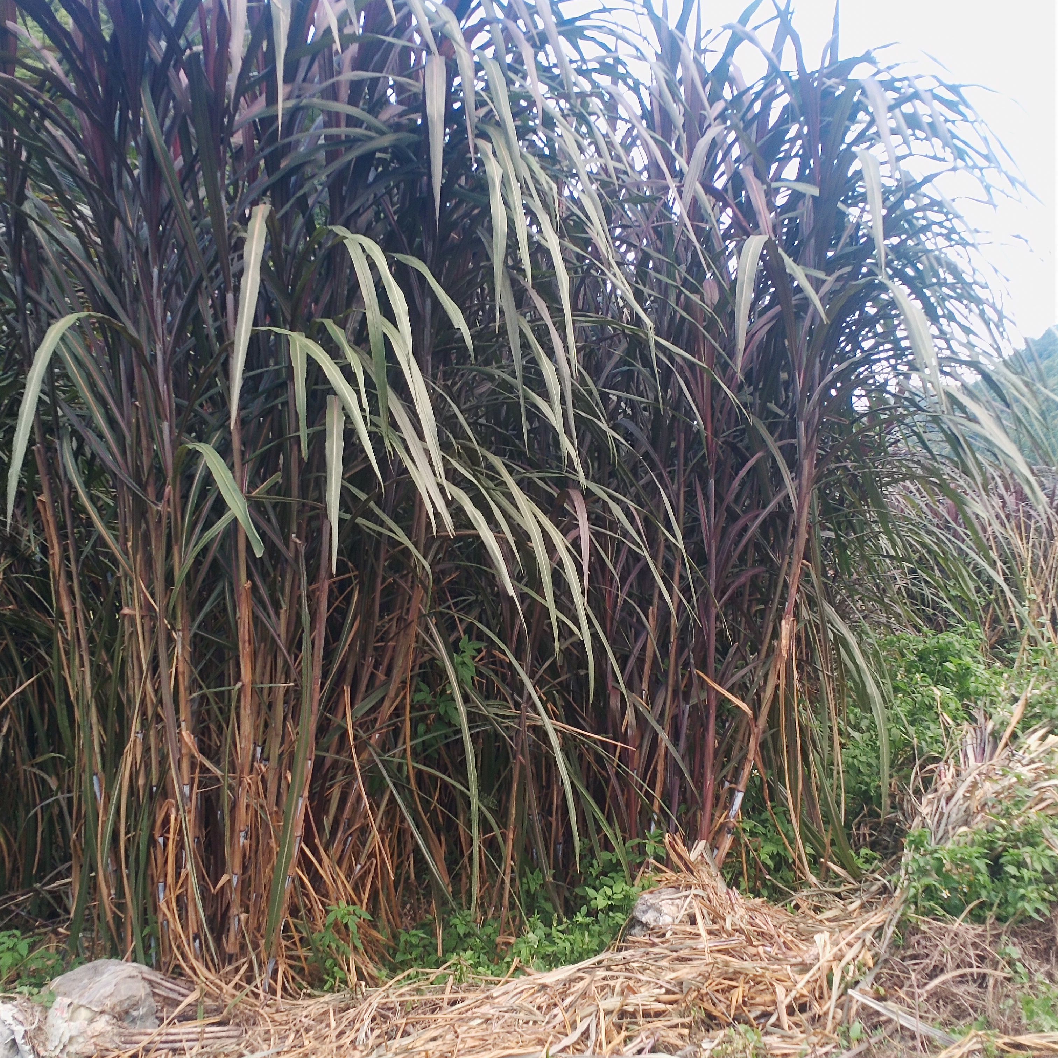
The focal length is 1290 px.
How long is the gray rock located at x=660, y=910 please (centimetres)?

25

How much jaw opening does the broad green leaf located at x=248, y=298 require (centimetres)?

5

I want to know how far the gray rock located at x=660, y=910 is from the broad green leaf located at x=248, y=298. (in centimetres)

263

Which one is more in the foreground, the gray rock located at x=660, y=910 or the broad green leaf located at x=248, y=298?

broad green leaf

